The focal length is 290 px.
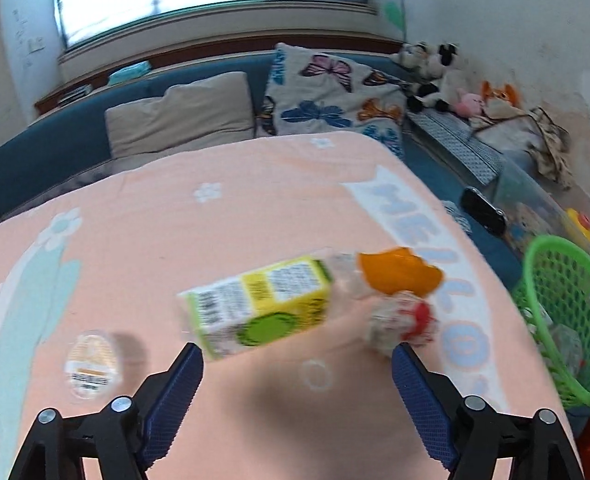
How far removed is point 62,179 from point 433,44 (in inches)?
70.14

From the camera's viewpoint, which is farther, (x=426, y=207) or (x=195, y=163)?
(x=195, y=163)

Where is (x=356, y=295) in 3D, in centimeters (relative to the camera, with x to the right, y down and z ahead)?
(5.1, 4.6, 23.1)

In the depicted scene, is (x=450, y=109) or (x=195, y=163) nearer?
(x=195, y=163)

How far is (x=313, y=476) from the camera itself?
150 mm

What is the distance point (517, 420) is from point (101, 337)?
10.63 inches

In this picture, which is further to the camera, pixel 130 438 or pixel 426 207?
pixel 426 207

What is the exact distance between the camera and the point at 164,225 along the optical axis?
33.3cm

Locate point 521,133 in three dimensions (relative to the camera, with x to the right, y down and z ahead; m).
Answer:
(0.789, -0.404, 0.718)

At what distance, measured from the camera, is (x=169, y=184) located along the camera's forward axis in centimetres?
39.6

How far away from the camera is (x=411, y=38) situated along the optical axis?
1180mm

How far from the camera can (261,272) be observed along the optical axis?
0.698 ft

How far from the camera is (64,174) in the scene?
93.1cm

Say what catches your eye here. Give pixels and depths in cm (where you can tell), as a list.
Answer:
- beige cushion [179,110]: 92.1 cm
- blue sofa [63,150]: 88.8 cm
- orange wrapper [401,270]: 20.8 cm
- butterfly pillow [331,88]: 99.0 cm
- yellow-green juice carton [260,305]: 19.3 cm
- clear toy bin [573,220]

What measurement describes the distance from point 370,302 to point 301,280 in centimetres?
8.6

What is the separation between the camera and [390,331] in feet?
0.645

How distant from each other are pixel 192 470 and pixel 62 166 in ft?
4.300

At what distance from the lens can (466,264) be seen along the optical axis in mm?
291
